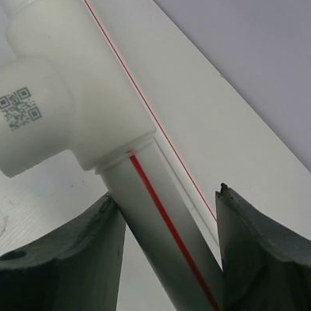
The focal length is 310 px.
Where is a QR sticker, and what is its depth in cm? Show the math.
Position in the image: (19, 108)
Endpoints: (3, 115), (33, 101)
Size in the image = √((33 - 3)² + (115 - 101)²) = 33 px
Real size ≈ 1.0 cm
Depth = focal length · real size / size in the image = 310 · 1.0 / 33 = 9.4 cm
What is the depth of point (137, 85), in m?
0.546
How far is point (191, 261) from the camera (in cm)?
12.1
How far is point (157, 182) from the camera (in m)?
0.119
